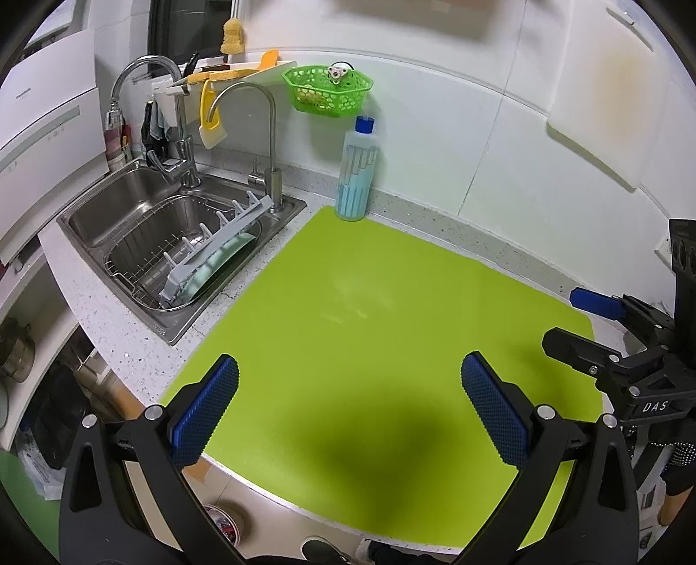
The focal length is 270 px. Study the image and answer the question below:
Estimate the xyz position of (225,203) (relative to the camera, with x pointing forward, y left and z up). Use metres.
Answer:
(0.545, 0.276, 0.177)

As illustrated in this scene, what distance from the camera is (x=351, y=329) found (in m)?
0.370

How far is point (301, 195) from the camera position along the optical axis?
583mm

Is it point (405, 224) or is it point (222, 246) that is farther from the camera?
point (405, 224)

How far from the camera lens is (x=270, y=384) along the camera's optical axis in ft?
0.982

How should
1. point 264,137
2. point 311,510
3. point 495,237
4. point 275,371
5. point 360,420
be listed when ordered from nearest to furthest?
1. point 311,510
2. point 360,420
3. point 275,371
4. point 495,237
5. point 264,137

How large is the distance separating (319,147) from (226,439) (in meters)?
0.550

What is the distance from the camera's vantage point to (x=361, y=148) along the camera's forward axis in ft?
1.392

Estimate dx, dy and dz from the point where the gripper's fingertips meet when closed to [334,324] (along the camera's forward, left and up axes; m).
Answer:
(0.242, 0.018, -0.025)

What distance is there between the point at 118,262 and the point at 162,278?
0.390ft

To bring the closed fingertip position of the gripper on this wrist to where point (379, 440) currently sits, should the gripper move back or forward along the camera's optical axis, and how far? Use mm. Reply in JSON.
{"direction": "forward", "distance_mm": 140}

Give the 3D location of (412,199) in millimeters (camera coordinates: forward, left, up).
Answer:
(519, -132, 167)

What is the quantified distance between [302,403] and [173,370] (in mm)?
178

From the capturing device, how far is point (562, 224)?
1.303 ft

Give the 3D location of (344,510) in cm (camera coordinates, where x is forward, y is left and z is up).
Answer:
(20.8, 0.3, -24.6)

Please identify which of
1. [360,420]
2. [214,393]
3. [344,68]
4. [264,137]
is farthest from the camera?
[264,137]

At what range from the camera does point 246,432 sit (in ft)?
0.832

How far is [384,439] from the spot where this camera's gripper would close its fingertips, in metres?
0.210

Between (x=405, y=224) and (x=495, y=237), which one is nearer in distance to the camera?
(x=495, y=237)

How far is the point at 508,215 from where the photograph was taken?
0.447 m

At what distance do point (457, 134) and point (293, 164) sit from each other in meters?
0.364

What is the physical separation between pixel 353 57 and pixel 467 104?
8.71 inches

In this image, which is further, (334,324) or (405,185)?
(405,185)

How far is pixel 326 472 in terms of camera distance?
0.237m

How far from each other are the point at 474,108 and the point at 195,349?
0.573 meters

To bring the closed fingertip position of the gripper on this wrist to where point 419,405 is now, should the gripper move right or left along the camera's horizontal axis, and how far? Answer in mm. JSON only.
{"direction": "right", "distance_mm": 92}

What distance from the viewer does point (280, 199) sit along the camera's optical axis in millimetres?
528
